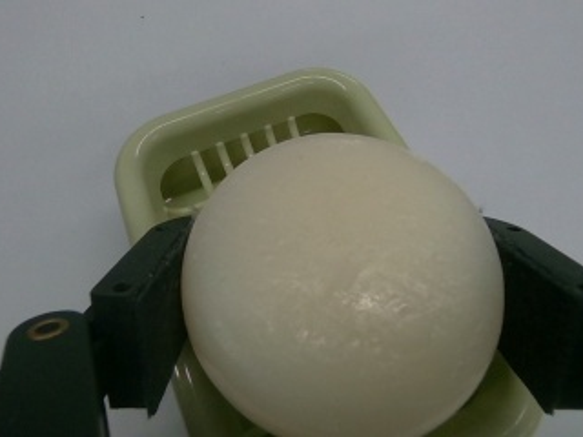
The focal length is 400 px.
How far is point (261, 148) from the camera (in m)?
0.139
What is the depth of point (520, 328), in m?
0.078
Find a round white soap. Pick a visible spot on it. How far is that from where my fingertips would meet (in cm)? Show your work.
Where the fingertips would meet: pixel (323, 244), depth ≈ 11.4 cm
Round white soap: pixel (345, 286), depth ≈ 6.7 cm
Ahead = object depth − fingertip depth = 6.7 − 11.4 = -4.7 cm
Right of the fingertips ≈ 0.0 cm
Down from the fingertips ≈ 0.4 cm
Total distance = √(ahead² + right² + down²) = √((-4.7)² + 0.0² + 0.4²) = 4.7 cm
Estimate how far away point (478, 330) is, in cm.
7.0
